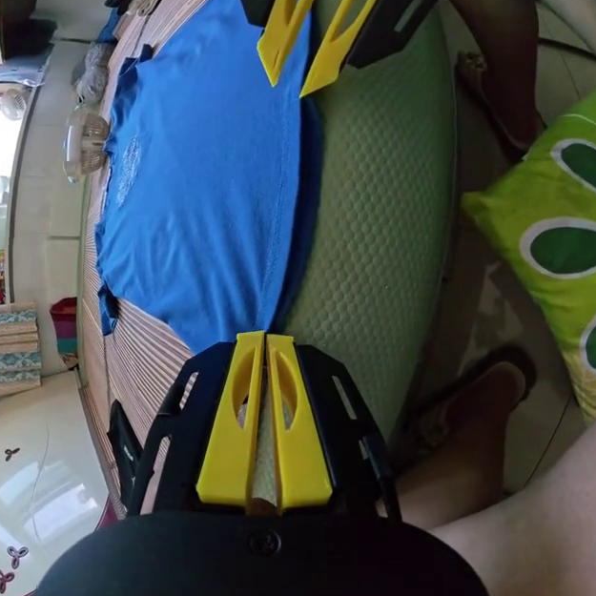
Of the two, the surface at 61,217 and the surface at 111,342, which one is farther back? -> The surface at 61,217 is farther.
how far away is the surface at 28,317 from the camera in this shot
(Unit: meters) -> About 1.76 meters.
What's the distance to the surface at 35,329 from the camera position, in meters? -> 1.83 meters or so.
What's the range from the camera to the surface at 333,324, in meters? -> I'd estimate 0.29 meters.
